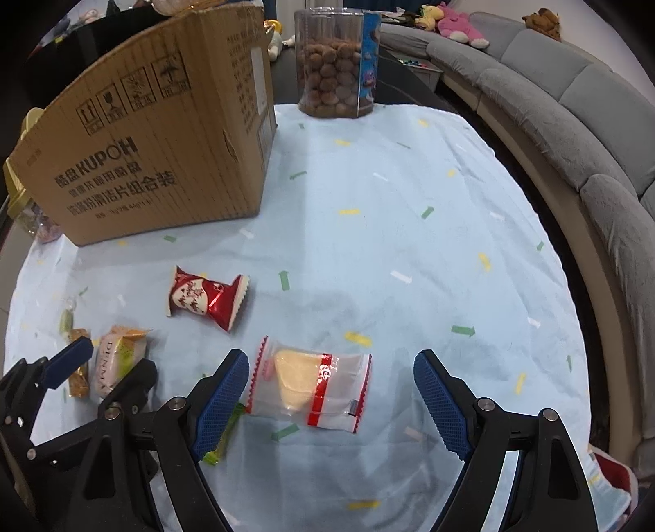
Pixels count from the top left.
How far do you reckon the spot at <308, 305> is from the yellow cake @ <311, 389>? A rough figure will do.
5 centimeters
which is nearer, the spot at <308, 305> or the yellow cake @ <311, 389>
the yellow cake @ <311, 389>
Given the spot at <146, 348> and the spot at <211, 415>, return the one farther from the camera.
the spot at <146, 348>
